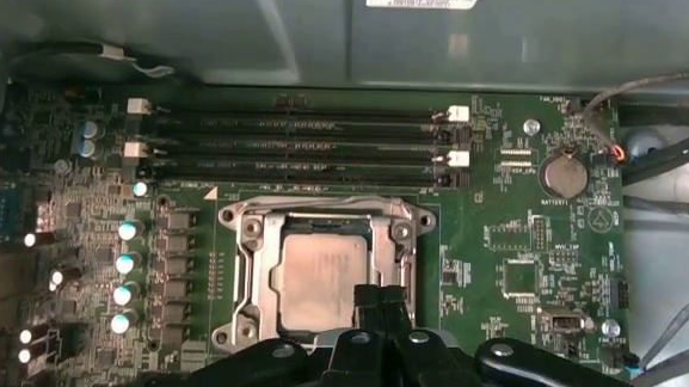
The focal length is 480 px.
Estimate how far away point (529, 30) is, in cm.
15.2
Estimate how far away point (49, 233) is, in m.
0.221
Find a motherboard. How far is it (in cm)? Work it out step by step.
Pixel: (202, 221)
Opposite edges: (25, 245), (622, 245)
Size in pixels = 622 − 25 = 597 px
Actual size ≈ 27.8 cm
Depth = focal length × actual size / size in pixels = 480 × 27.8 / 597 = 22.4 cm
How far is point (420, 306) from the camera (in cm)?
22.1
